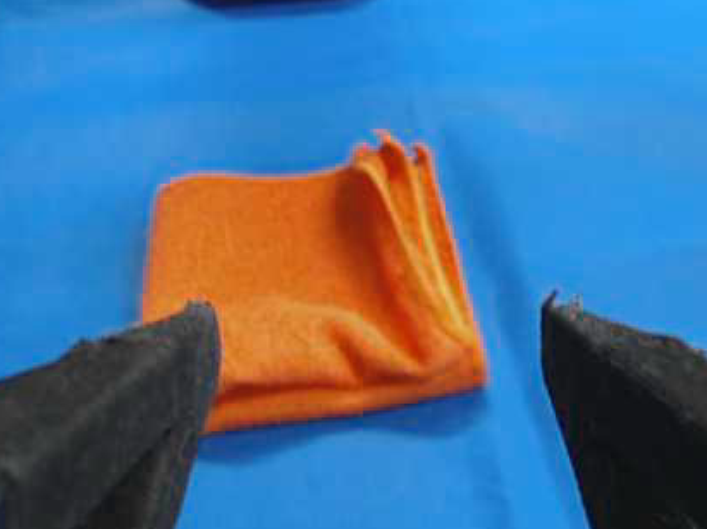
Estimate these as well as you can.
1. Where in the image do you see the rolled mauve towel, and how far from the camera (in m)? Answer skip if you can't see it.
skip
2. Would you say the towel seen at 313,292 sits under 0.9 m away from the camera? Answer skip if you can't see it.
yes
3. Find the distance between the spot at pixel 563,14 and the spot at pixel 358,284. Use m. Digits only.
0.300
